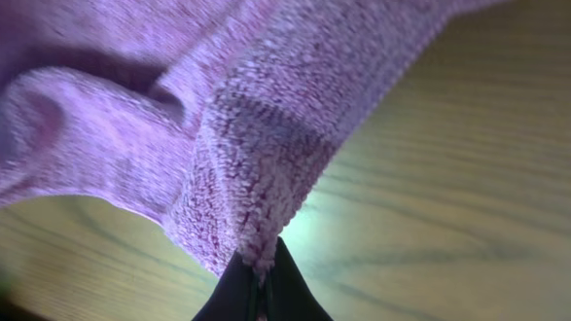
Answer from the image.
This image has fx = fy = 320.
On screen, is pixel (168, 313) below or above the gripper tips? Below
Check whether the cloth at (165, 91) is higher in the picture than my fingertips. Yes
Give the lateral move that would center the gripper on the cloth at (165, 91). 0.048 m left
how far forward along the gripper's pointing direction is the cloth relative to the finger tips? Approximately 0.089 m
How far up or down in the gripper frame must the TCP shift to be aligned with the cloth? 0.028 m up
